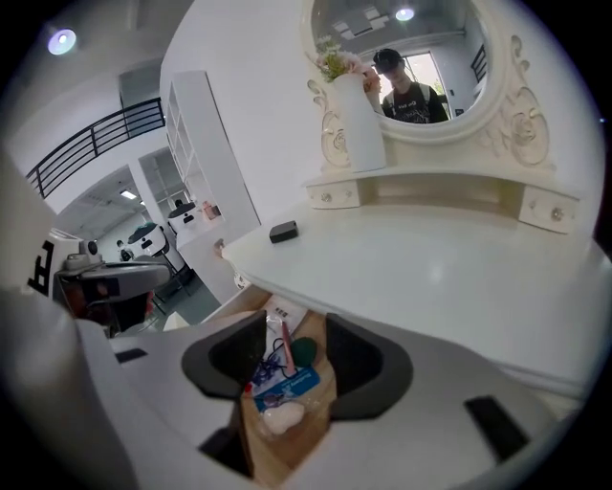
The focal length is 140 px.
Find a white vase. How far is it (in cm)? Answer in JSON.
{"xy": [357, 123], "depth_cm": 26.3}
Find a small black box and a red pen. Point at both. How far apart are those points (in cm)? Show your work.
Small black box: pixel (284, 231), depth ~ 31.8 cm
Red pen: pixel (286, 343), depth ~ 24.2 cm
Difference across the image ~ 21.7 cm
Depth difference = 31.8 - 24.2 = 7.6 cm
Distance = sqrt(difference across the image**2 + depth difference**2) = sqrt(21.7**2 + 7.6**2) = 23.0 cm
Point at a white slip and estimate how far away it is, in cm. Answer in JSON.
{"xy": [284, 313], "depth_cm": 30.6}
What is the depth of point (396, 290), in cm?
13.8
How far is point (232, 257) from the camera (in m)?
0.339
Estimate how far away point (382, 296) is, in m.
0.140
